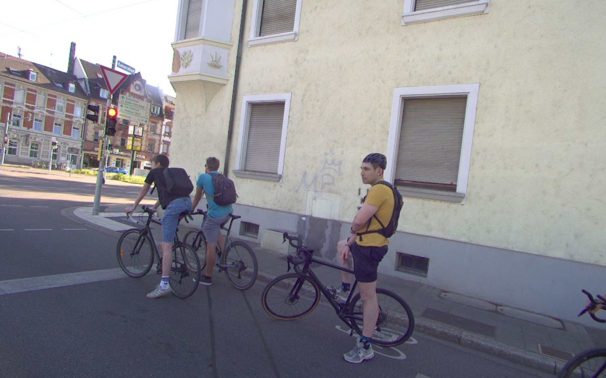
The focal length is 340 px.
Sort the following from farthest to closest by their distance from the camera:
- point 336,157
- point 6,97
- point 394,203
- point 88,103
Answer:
point 88,103, point 6,97, point 336,157, point 394,203

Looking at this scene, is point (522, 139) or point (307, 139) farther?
point (307, 139)

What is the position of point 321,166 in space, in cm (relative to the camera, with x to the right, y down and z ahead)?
(41, -50, 762)

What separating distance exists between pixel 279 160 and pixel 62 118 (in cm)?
5686

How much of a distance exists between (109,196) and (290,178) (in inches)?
531

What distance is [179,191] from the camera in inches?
169

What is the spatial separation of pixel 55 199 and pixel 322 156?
11155 mm

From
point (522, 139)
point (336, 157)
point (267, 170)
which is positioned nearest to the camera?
point (522, 139)

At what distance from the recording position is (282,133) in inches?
324

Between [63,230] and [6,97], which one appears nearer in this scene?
[63,230]

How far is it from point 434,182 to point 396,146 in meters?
0.99

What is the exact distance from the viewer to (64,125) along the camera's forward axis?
171ft

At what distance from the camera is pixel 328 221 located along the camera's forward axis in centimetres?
735

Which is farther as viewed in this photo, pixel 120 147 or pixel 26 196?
pixel 120 147

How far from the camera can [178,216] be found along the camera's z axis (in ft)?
14.0

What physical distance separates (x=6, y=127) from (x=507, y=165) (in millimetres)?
54834

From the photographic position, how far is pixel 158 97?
68.6 meters

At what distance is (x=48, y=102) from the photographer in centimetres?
4996

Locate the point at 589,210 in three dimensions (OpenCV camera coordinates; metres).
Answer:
(4.38, 0.32, 5.20)

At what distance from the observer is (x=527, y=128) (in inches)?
224

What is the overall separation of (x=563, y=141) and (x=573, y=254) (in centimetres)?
172

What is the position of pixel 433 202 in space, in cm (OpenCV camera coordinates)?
(243, 24, 636)

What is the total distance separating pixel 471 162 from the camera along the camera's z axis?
6.07 meters
